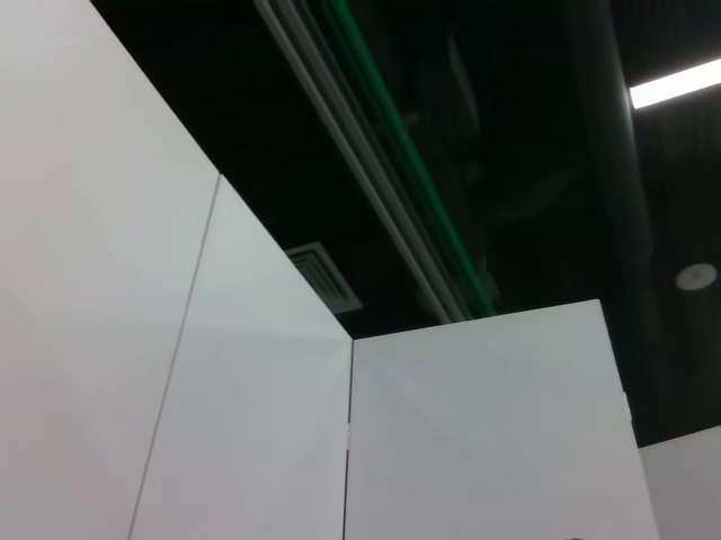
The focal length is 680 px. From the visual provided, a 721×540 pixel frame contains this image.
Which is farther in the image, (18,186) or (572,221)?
(572,221)

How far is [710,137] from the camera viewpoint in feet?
9.641

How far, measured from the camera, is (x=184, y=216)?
0.760 metres

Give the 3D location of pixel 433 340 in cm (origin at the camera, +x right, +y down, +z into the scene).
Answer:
(12.9, 10.8, 110.4)

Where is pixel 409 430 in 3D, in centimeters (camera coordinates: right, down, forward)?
(8.3, 23.2, 101.2)

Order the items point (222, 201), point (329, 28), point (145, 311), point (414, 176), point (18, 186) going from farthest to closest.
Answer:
1. point (414, 176)
2. point (329, 28)
3. point (222, 201)
4. point (145, 311)
5. point (18, 186)

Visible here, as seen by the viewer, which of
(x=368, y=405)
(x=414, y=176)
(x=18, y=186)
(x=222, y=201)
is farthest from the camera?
(x=414, y=176)

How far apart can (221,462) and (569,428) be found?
48.5cm

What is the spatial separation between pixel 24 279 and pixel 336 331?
0.616 metres

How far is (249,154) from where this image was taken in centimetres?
264.8

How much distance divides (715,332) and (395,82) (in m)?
2.374

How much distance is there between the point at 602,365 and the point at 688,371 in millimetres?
3395

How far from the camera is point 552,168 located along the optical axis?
293.0cm

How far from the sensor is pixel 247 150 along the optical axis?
2.635 m

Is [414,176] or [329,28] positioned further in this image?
[414,176]

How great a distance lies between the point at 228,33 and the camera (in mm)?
2306

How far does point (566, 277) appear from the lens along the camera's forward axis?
11.133 feet

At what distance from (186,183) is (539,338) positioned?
57.5cm

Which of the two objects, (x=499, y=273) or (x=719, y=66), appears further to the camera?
(x=499, y=273)

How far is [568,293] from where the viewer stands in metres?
3.472

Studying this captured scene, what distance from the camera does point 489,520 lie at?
2.930ft

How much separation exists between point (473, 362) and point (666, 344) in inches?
123.88

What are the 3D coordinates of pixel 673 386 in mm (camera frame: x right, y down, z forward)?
(1868, 663, 4047)
